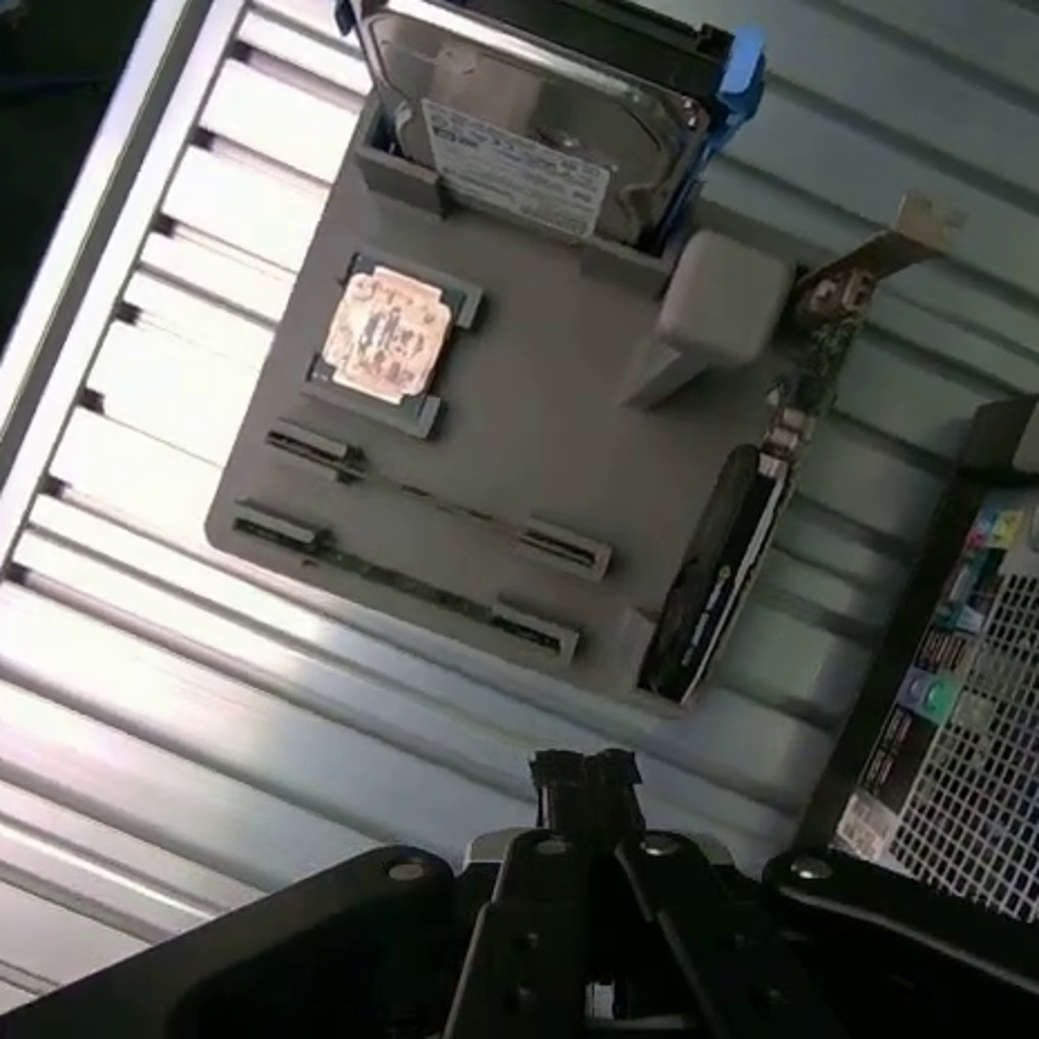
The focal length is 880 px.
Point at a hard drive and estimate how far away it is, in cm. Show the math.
Position in the image: (566, 110)
Edges: (358, 39), (716, 153)
Size in pixels = sqrt((716 - 358)^2 + (153 - 39)^2) = 376 px
Real size: about 10.5 cm
Depth = focal length * real size / size in pixels = 880 * 10.5 / 376 = 24.6 cm
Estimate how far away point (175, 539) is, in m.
0.371
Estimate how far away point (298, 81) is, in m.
0.368
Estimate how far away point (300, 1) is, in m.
0.366
